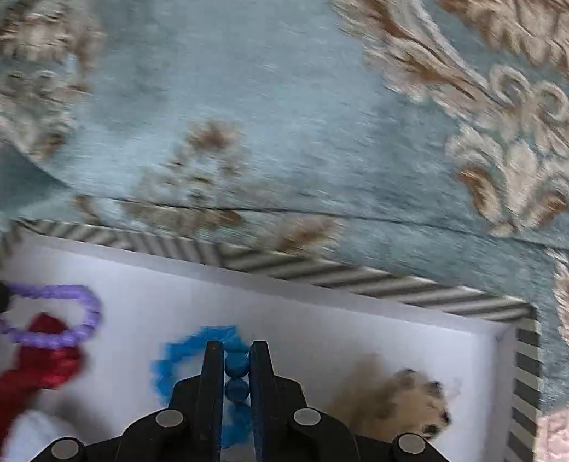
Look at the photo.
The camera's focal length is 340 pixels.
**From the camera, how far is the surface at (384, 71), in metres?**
Approximately 0.136 metres.

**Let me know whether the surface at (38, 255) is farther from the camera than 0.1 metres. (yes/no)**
yes

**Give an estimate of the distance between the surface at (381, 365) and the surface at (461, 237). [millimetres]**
Straight line: 74 millimetres.

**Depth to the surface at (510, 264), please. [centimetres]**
14.8 centimetres, roughly.

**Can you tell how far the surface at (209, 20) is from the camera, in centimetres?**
I'd say 14.5 centimetres.

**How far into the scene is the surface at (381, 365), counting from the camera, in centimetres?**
Close to 14.0 centimetres.

